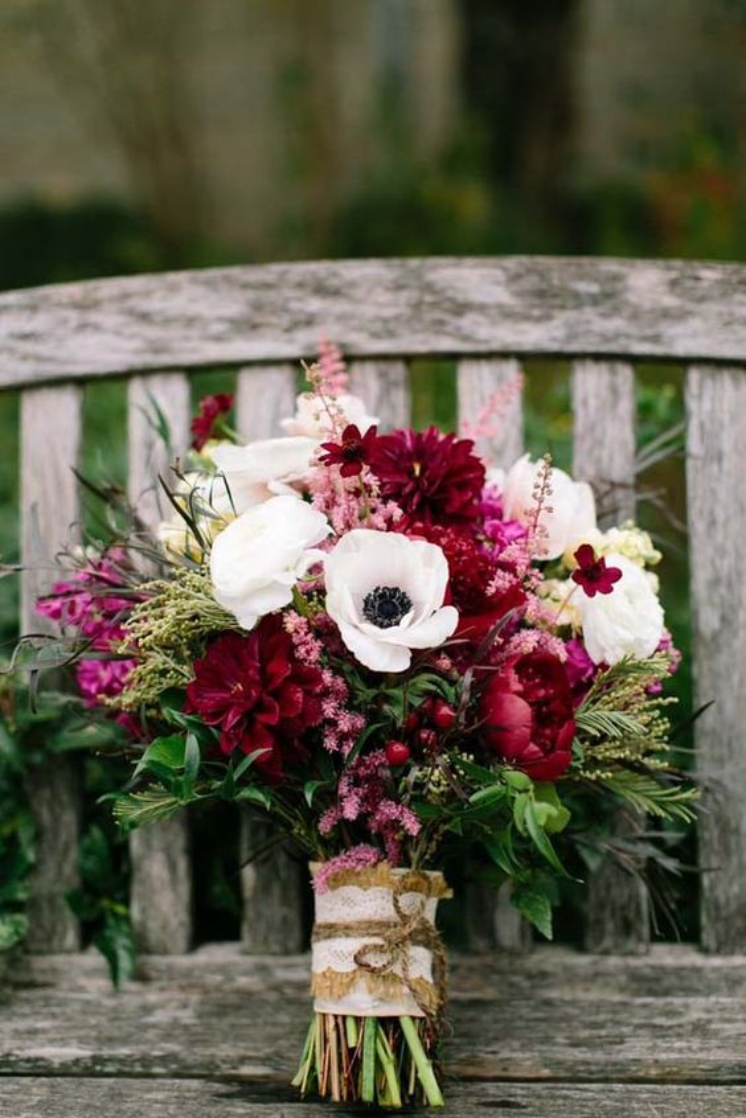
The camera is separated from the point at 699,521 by forty-nine inches.
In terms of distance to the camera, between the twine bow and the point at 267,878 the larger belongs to the point at 267,878.
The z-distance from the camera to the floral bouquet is thirty-nine inches.
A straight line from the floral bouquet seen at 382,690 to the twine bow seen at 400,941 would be six inches long.
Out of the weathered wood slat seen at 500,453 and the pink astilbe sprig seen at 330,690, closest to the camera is the pink astilbe sprig.
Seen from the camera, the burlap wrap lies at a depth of forty inches.
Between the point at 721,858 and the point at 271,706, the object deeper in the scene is the point at 721,858.
